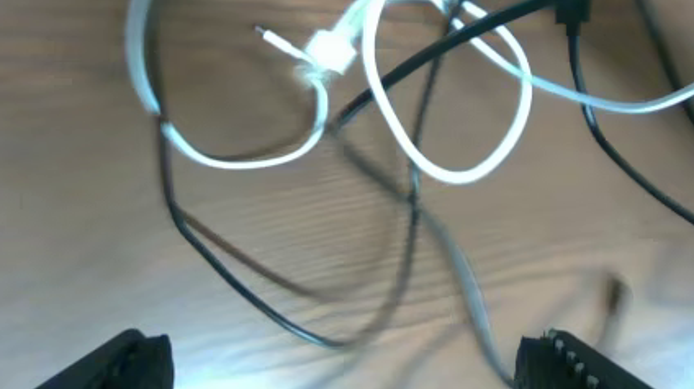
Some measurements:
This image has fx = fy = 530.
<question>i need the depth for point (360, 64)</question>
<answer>Estimated at 343 mm.</answer>
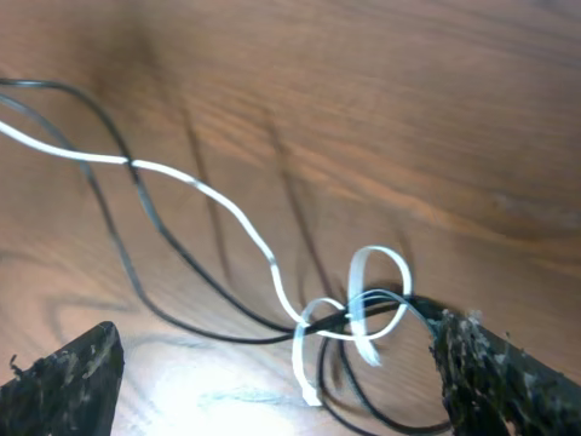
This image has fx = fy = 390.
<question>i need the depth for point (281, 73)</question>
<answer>Estimated at 424 mm.</answer>
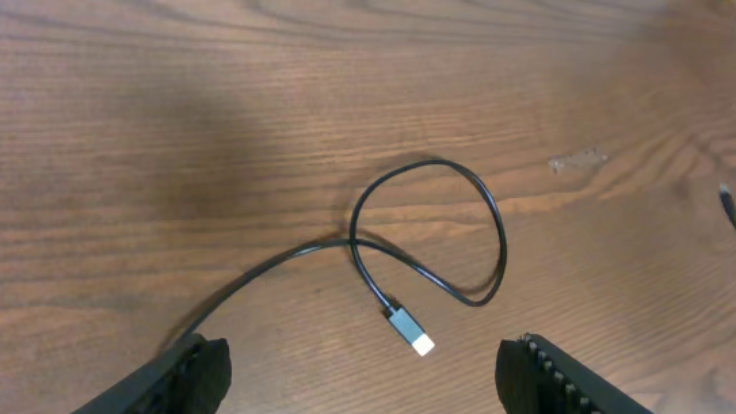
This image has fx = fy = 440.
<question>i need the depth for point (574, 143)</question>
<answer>Estimated at 460 mm.</answer>
